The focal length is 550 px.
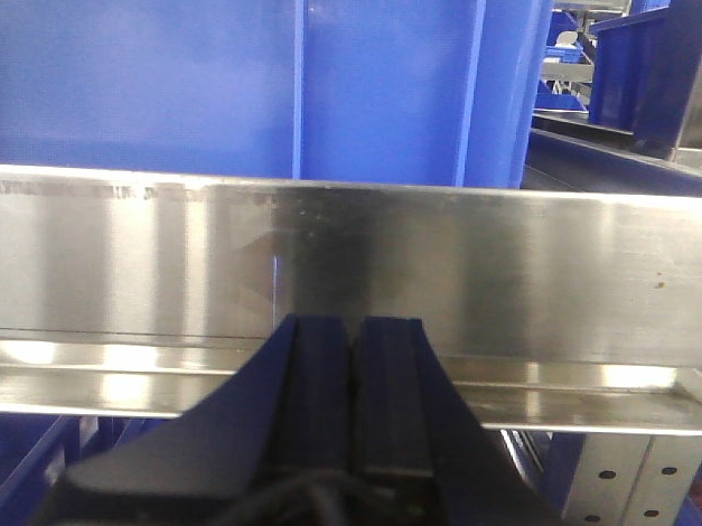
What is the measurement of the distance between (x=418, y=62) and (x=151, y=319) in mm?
146

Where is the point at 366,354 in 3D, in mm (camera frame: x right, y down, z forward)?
(3, 17, 102)

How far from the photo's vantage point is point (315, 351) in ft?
0.34

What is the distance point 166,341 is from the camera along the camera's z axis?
0.22 metres

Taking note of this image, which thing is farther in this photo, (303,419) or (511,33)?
(511,33)

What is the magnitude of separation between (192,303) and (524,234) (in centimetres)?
12.8

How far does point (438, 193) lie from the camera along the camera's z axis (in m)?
0.19

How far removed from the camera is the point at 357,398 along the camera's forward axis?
90 millimetres

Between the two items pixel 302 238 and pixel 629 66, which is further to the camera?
pixel 629 66

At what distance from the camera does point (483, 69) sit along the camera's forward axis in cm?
21.9

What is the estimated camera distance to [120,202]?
20.0cm

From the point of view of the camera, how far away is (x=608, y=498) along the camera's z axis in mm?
405

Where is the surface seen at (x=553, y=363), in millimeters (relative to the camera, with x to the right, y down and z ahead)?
(79, 39, 222)

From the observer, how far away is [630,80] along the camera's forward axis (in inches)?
28.96

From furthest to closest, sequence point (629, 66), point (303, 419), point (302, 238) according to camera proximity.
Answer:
1. point (629, 66)
2. point (302, 238)
3. point (303, 419)

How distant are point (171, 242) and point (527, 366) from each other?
144 mm

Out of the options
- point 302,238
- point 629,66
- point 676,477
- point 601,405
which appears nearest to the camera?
point 302,238

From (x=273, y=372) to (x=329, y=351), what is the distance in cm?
1.4

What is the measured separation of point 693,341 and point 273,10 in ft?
0.69

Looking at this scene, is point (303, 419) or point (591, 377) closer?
point (303, 419)

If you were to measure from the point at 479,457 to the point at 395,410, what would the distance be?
14mm

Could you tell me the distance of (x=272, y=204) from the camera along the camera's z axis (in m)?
0.20

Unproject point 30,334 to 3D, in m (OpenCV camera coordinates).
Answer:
(-0.126, 0.028, 0.219)
